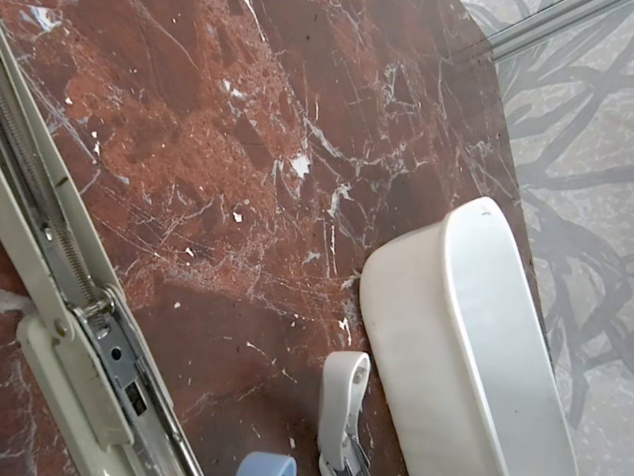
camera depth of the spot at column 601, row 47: 86.2 centimeters
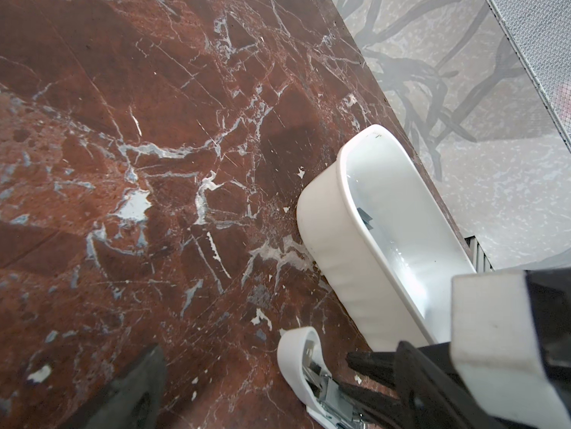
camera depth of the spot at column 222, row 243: 17.3 centimeters
